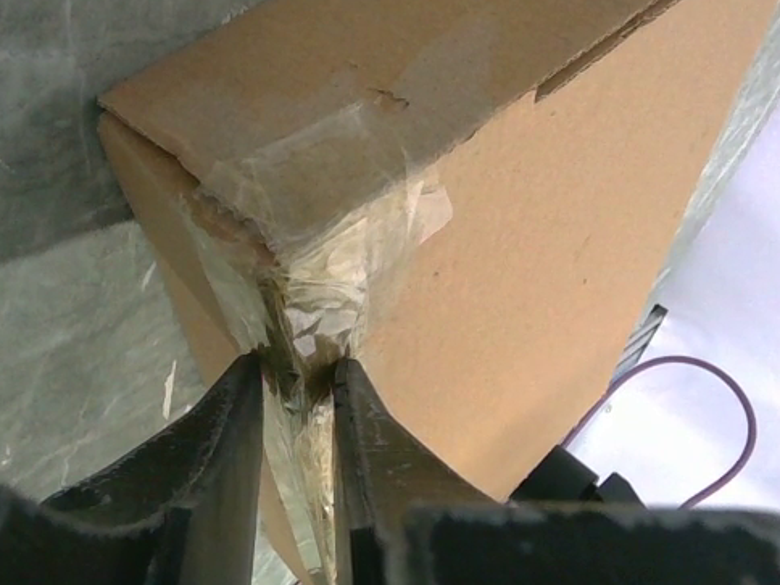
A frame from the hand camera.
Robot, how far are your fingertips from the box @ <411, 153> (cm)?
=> 5.5
